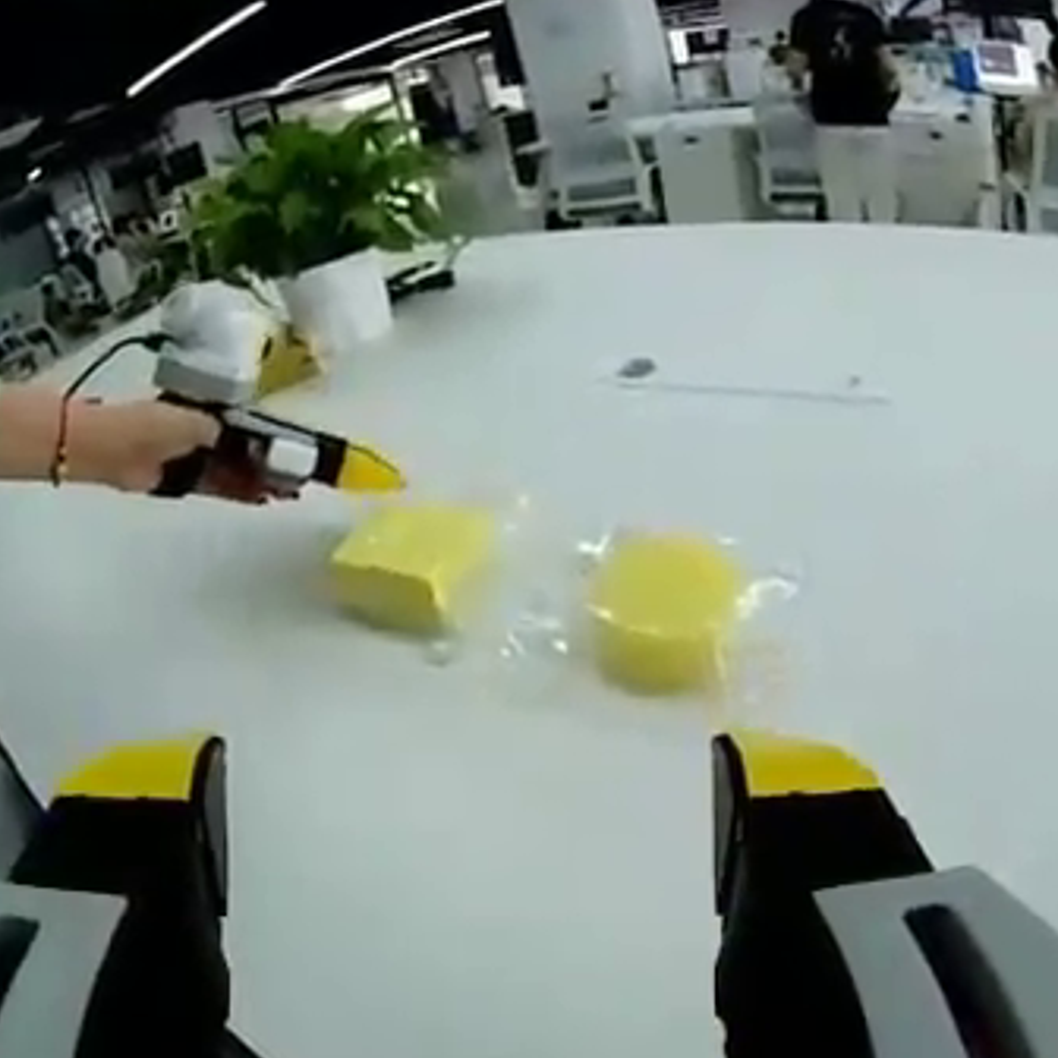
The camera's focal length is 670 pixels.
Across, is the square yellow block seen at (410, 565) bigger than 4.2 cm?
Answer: Yes.
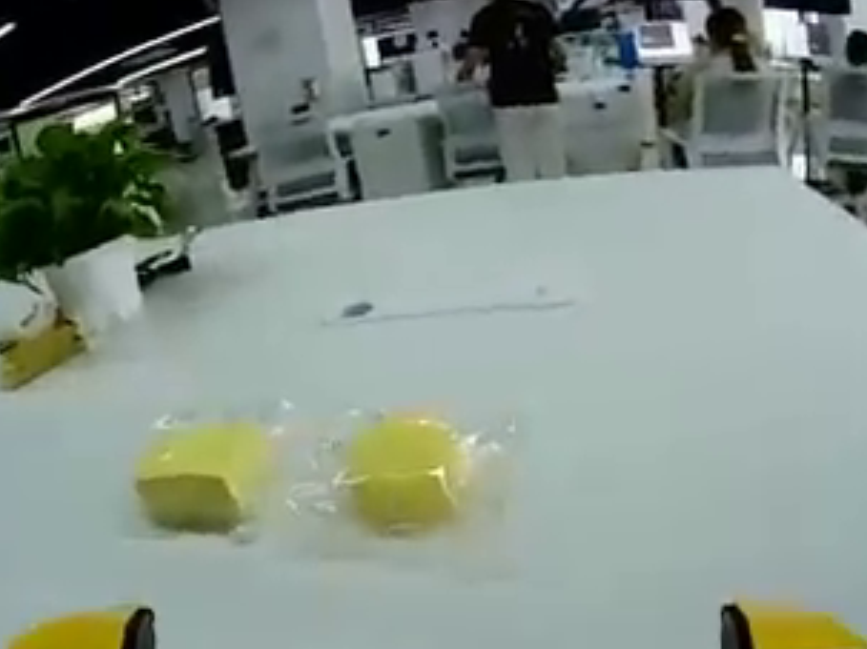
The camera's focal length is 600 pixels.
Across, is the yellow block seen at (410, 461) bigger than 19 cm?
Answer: No.
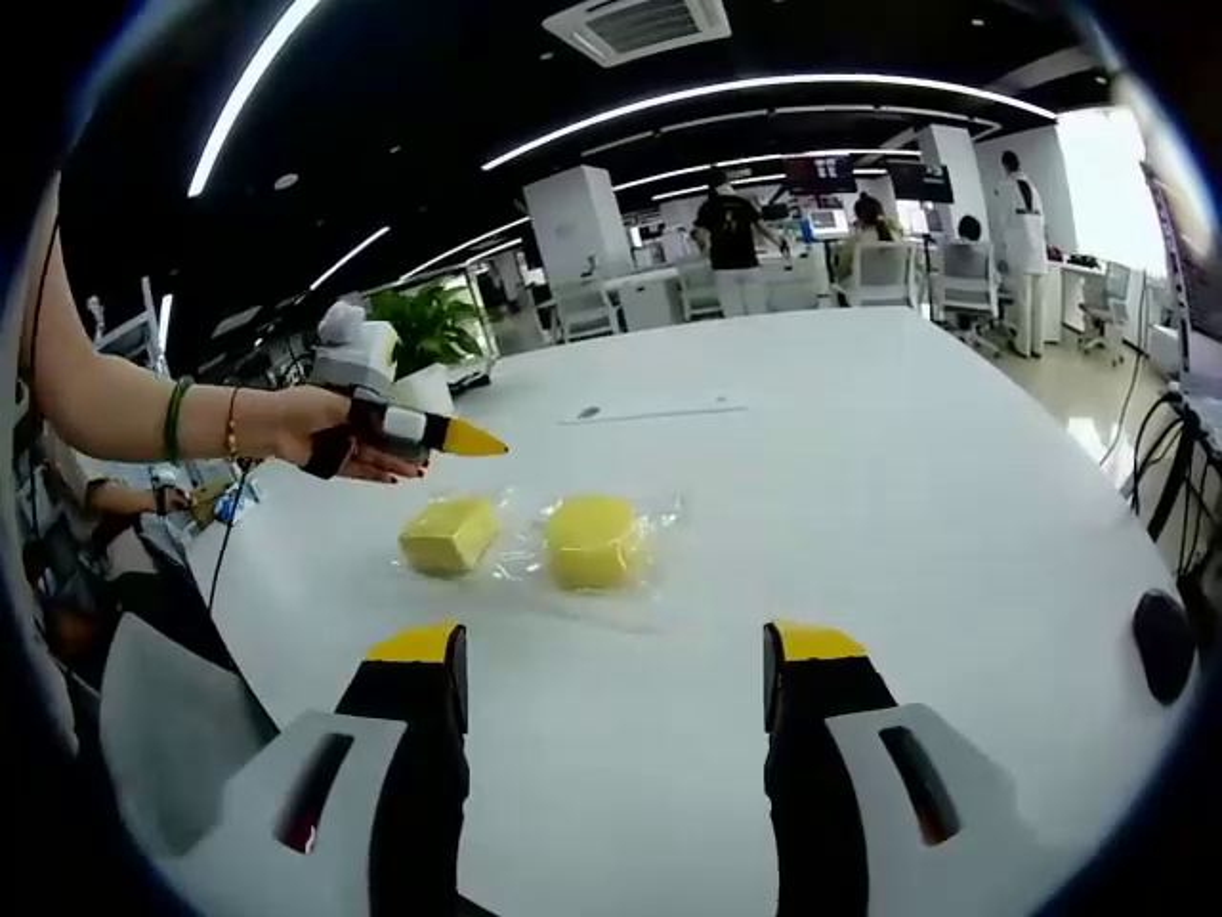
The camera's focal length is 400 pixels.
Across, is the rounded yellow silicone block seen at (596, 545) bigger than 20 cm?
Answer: No.
